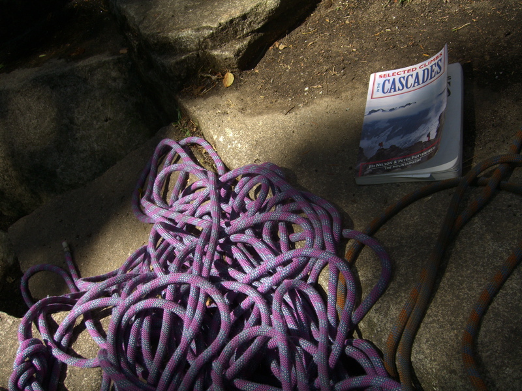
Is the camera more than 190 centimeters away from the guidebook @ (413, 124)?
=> No
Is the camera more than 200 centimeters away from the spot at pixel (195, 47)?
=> No
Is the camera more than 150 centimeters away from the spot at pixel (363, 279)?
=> No
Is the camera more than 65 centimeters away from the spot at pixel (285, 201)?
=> Yes
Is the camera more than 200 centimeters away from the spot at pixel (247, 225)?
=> No
